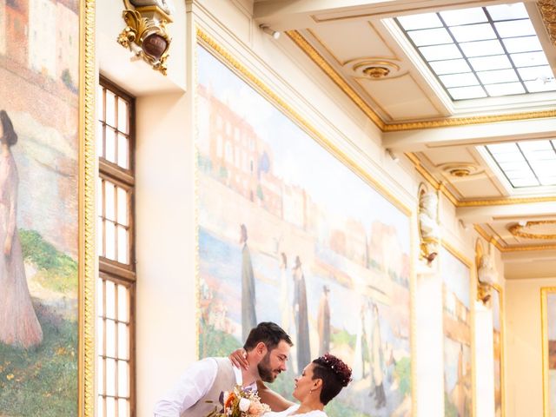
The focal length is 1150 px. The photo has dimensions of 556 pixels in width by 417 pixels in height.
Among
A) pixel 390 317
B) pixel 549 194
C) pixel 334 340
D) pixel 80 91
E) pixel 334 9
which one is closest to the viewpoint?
pixel 80 91

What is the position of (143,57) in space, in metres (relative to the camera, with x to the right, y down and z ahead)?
(-1.40, -1.57, 11.98)

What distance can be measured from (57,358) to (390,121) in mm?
13379

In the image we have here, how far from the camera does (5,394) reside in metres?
8.78

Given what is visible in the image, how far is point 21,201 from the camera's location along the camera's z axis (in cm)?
926

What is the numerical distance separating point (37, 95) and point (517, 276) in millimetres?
30313

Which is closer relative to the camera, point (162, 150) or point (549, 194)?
point (162, 150)

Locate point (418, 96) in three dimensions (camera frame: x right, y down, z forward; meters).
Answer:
(2.48, -1.98, 20.39)

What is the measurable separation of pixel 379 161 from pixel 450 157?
3.65 m

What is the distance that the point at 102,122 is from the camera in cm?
1235

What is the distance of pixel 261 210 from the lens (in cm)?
1527

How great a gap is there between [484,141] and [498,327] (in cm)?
1516

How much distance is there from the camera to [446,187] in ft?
90.6

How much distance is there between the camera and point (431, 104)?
818 inches

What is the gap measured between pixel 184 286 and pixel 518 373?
26995 millimetres

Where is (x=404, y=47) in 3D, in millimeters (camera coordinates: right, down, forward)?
(1963, -2503, 17891)

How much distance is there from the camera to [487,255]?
32969 mm

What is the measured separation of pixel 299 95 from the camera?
678 inches

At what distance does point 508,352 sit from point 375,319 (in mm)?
18157

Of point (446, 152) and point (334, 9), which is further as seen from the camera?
point (446, 152)

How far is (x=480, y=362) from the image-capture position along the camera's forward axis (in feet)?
109

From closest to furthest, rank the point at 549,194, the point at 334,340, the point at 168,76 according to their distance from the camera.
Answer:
the point at 168,76, the point at 334,340, the point at 549,194

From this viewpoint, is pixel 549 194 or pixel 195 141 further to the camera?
pixel 549 194
